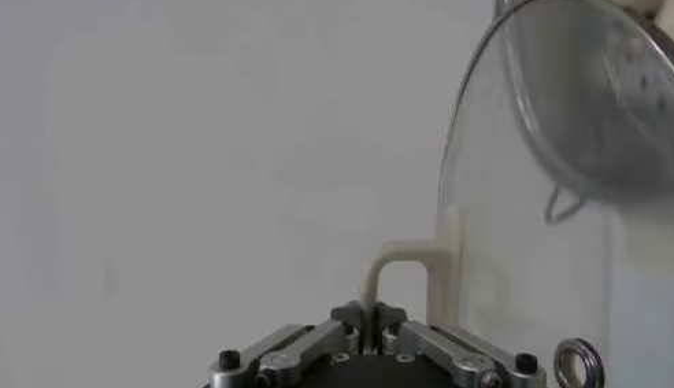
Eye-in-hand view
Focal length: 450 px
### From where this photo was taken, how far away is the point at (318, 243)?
533 mm

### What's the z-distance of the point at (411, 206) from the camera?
537 mm

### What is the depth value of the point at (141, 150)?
528 mm

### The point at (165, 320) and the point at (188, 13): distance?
361 mm

